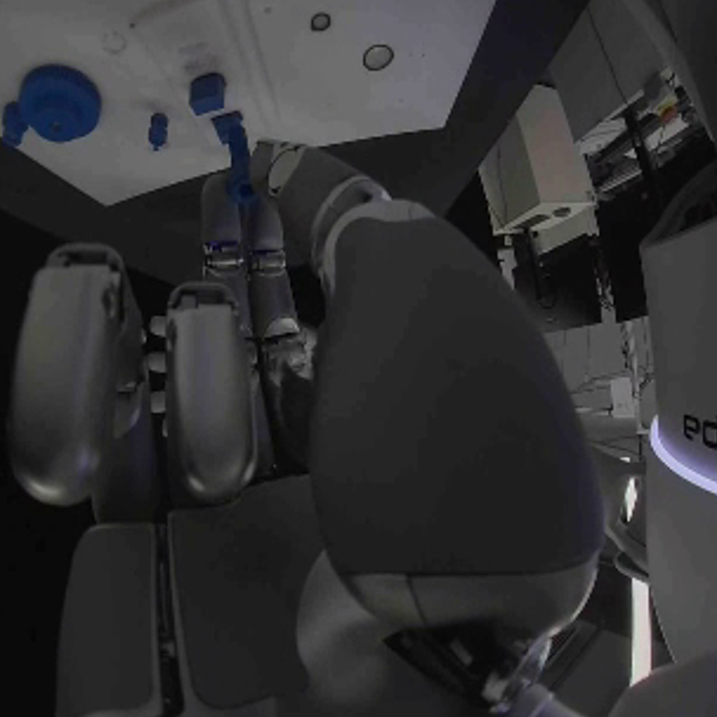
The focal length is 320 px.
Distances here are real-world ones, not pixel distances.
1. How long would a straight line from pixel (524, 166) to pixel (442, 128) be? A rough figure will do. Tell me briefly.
approx 123 cm
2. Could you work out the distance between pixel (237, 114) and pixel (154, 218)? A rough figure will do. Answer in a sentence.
I get 21 cm.
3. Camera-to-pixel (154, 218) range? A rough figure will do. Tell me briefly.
32 cm, roughly.
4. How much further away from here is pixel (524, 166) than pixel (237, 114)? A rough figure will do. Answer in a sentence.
I'd say 101 cm.
